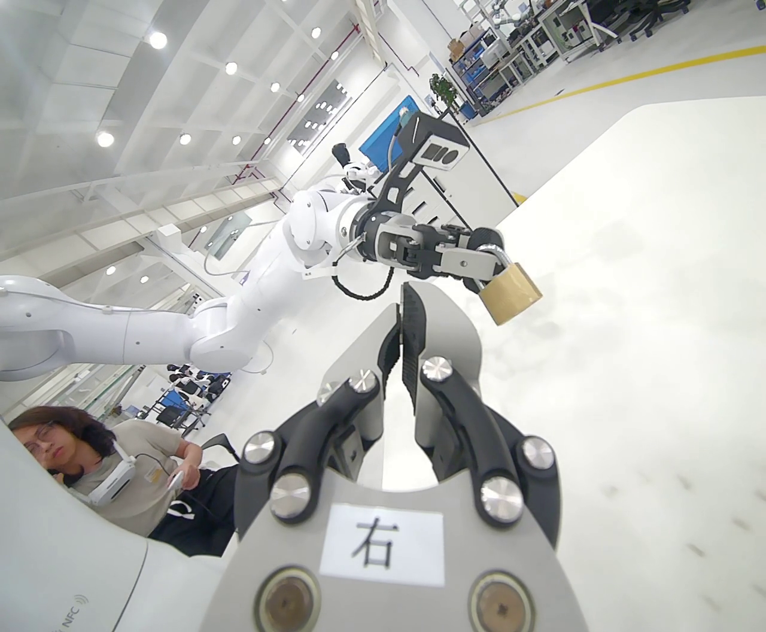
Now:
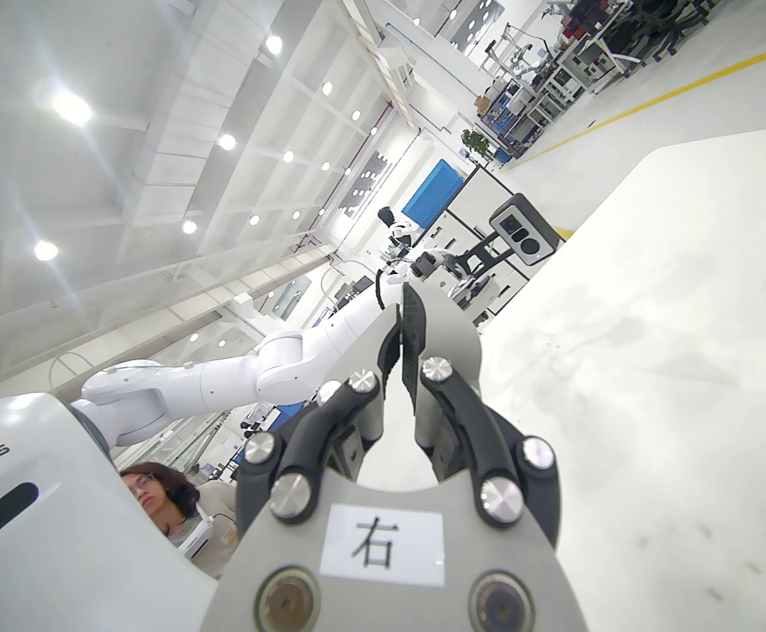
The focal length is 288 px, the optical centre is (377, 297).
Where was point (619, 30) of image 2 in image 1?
[602, 0]
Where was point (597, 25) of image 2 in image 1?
out of view
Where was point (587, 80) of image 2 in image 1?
[563, 45]
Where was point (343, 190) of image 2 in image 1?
[294, 119]
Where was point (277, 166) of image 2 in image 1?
[217, 77]
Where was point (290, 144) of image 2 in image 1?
[234, 53]
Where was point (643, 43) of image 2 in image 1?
[623, 18]
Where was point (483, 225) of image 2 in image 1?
[443, 179]
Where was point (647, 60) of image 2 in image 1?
[623, 37]
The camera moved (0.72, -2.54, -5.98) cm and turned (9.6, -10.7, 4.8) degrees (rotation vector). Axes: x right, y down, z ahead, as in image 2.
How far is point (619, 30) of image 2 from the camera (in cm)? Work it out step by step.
Same point in image 1: (602, 0)
Lens distortion: too large to triangulate
Depth by eye ~ 269.1 cm
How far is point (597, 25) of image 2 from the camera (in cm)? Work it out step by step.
Same point in image 1: out of view, so can't triangulate
Depth by eye ~ 285.5 cm
